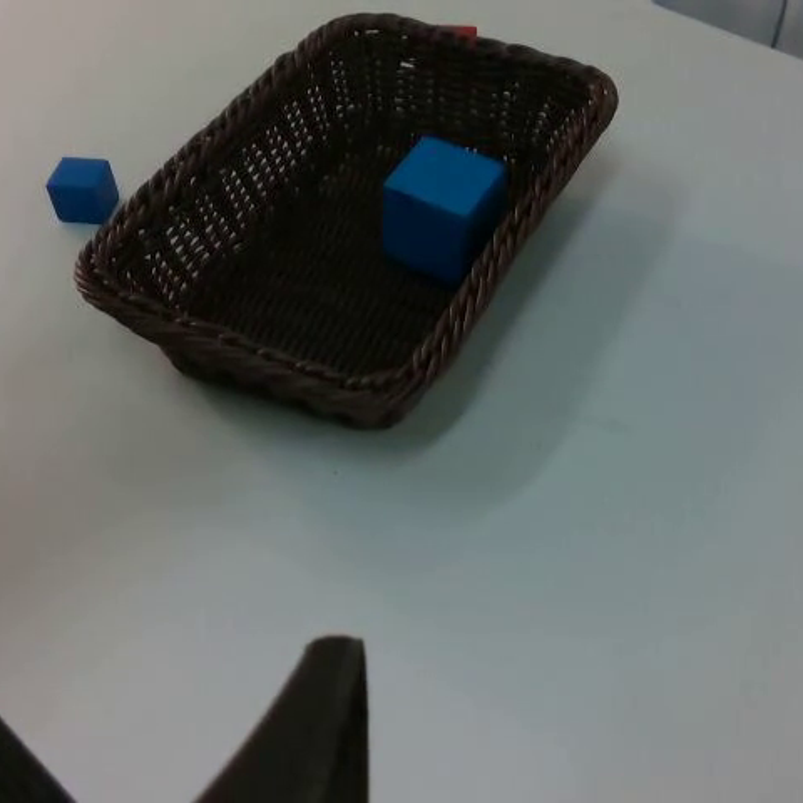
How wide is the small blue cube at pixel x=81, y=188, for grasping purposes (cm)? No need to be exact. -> ~4 centimeters.
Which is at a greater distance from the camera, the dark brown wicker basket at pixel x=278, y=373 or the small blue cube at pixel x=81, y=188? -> The small blue cube.
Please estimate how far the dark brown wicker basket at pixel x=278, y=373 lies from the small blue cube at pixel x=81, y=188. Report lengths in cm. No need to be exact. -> ~23 centimeters.
